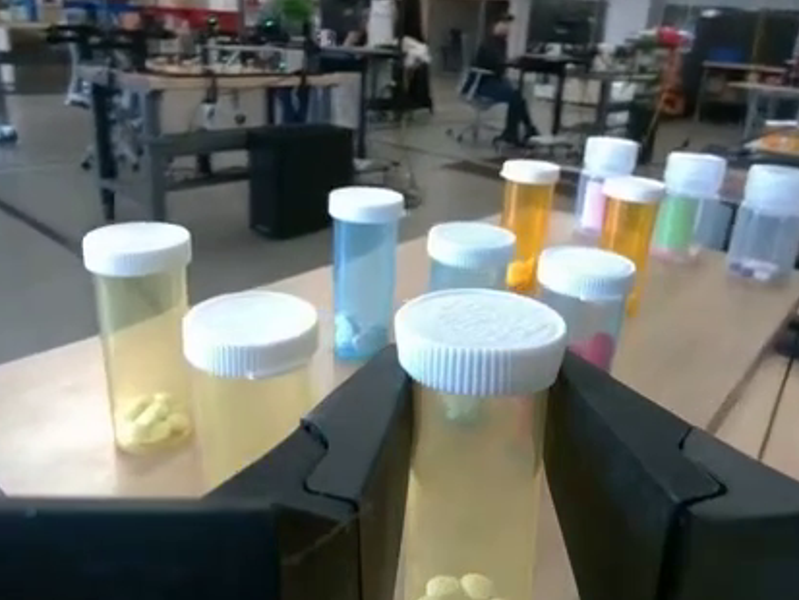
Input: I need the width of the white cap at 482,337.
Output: Somewhere near 24 millimeters.
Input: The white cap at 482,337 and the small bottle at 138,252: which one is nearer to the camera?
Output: Should be the white cap.
